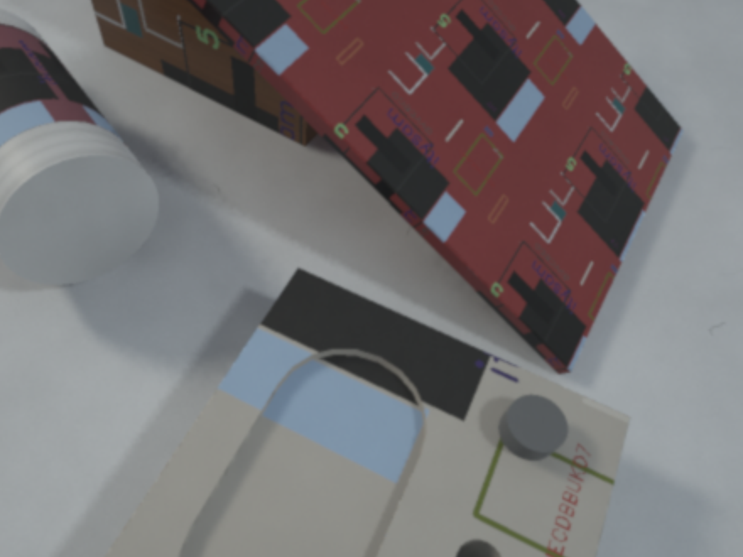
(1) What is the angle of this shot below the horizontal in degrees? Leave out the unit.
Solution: 54
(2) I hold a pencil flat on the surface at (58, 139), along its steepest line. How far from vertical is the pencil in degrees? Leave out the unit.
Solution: 80
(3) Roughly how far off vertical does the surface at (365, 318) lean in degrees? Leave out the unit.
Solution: 90
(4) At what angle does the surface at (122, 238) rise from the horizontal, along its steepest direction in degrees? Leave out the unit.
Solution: 90
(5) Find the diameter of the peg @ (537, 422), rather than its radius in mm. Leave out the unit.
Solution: 15
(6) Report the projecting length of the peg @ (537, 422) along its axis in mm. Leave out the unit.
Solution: 7
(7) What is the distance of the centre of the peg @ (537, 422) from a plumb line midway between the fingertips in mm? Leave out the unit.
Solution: 63
